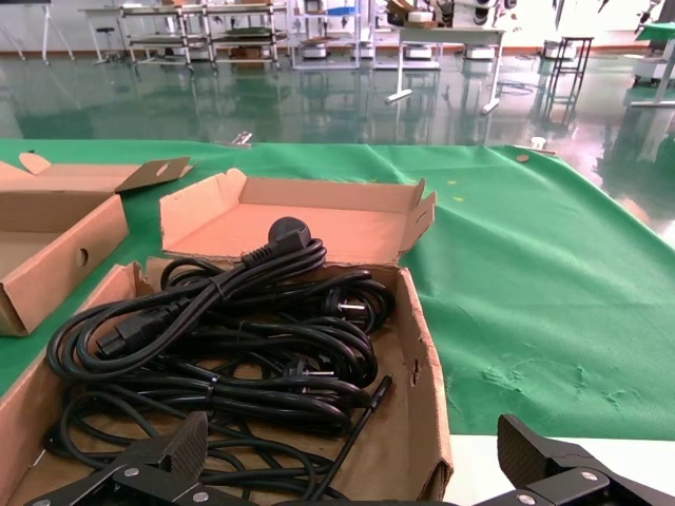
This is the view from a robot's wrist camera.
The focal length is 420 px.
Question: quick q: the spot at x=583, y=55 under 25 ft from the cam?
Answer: Yes

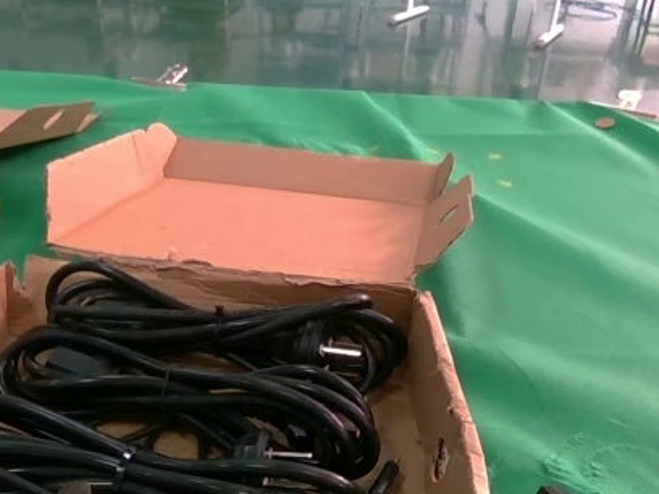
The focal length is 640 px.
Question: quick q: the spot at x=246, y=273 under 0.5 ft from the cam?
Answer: No

